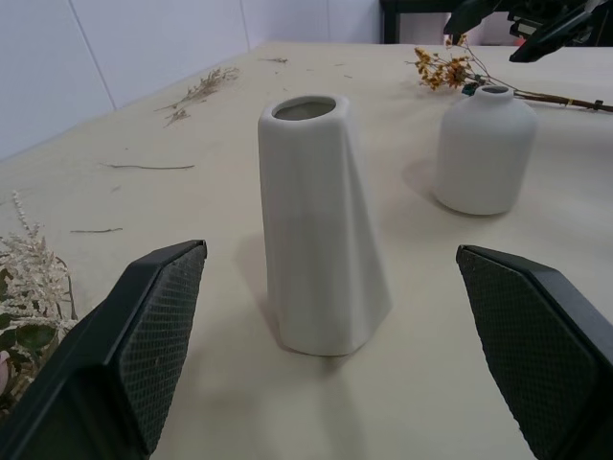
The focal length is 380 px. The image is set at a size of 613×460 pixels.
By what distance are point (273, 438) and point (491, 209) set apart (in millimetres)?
230

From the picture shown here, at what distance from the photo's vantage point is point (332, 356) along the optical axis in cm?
21.1

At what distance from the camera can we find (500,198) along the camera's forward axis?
29.1 cm

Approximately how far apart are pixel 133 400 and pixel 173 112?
2.059 ft

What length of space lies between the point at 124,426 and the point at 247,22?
3.204 ft

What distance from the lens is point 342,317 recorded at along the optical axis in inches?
7.54

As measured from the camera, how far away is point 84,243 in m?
0.33

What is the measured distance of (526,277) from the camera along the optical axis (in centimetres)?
7.4

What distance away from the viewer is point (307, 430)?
179 mm

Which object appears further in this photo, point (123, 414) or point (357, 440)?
point (357, 440)

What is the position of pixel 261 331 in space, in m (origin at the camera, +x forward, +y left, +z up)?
(0.230, 0.027, -0.060)

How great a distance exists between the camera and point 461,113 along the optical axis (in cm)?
28.5

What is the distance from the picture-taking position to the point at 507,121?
26.8 centimetres

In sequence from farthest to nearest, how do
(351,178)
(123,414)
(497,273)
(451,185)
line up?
(451,185)
(351,178)
(497,273)
(123,414)

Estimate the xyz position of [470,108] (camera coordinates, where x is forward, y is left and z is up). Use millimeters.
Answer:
(280, -122, 92)

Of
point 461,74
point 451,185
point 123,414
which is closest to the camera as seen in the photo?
point 123,414

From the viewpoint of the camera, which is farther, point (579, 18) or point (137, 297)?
point (579, 18)

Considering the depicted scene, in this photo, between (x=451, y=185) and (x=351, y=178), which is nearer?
(x=351, y=178)

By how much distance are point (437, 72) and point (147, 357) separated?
22.51 inches

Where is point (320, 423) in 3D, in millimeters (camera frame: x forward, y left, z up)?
(182, -7, -92)

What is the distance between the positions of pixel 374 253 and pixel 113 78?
0.63m

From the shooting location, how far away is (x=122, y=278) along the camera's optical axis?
73mm

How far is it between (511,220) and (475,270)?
0.24 metres
